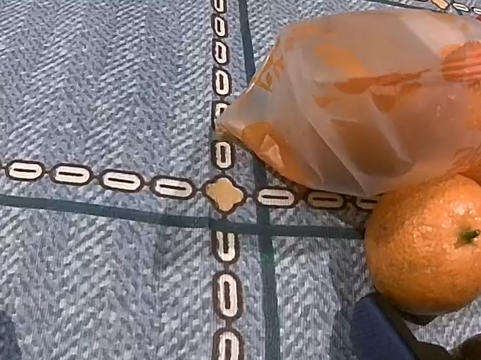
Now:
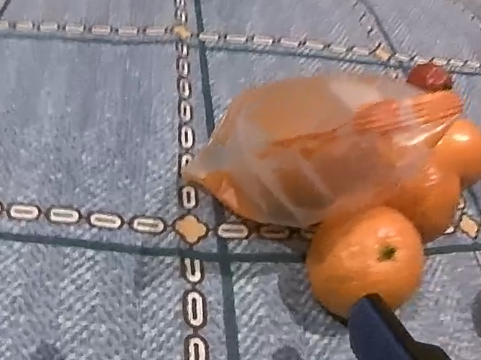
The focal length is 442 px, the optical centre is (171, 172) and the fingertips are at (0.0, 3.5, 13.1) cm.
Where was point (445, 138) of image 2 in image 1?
out of view
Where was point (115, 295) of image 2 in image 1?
[129, 276]
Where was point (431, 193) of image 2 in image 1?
out of view
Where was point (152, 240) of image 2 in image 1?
[177, 207]
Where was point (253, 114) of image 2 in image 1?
[311, 49]
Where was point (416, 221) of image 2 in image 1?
out of view
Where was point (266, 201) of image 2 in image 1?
[321, 162]
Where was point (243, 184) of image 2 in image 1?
[291, 139]
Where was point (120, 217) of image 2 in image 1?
[139, 177]
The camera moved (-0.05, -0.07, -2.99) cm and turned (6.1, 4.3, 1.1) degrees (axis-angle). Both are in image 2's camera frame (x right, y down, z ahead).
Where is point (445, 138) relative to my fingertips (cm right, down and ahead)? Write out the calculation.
Same point in image 1: out of view, so can't triangulate
Depth ≈ 15.9 cm
Right of the camera ≈ 11.5 cm
Down from the camera ≈ -1.4 cm
Offset = (right, down, depth) - fingertips = (11.5, -1.4, 15.9) - (0.0, 3.5, 13.1) = (11.5, -4.9, 2.8) cm
Between the fingers? no
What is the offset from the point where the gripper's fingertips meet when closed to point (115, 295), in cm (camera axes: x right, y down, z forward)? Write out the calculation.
Same point in image 1: (129, 276)
Lens distortion: too large to triangulate
Depth ≈ 14.2 cm
Right of the camera ≈ -1.9 cm
Down from the camera ≈ 4.1 cm
Offset = (right, down, depth) - fingertips = (-1.9, 4.1, 14.2) - (0.0, 3.5, 13.1) = (-1.9, 0.6, 1.1) cm
Between the fingers? maybe
